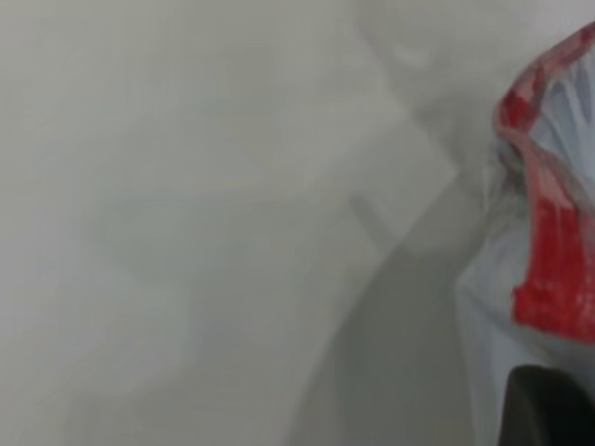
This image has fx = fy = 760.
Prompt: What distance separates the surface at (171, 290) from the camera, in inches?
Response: Approx. 11.5 in

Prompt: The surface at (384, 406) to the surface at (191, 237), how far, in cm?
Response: Approx. 10.1 cm

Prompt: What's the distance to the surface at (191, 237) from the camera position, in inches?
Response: Approx. 12.1 in

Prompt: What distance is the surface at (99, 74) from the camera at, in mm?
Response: Approx. 347 mm

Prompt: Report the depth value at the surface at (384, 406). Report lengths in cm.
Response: Approx. 27.7 cm

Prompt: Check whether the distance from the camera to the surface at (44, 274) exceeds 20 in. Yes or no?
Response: No

